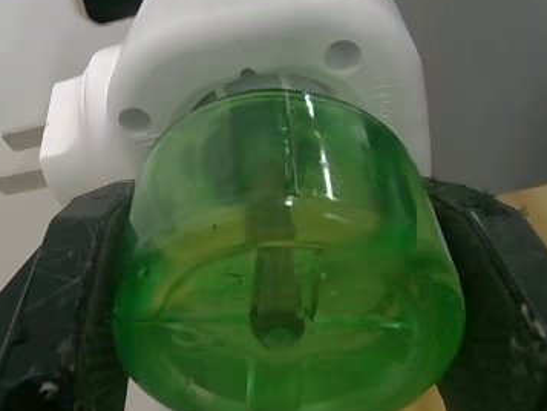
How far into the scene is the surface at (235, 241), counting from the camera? 0.072 m
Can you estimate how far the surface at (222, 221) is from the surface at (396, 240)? 0.020 m
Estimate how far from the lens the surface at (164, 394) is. 0.083 m
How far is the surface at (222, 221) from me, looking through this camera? 0.071 m
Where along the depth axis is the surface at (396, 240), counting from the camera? 0.073 m
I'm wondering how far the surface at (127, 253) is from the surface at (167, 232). 0.008 m
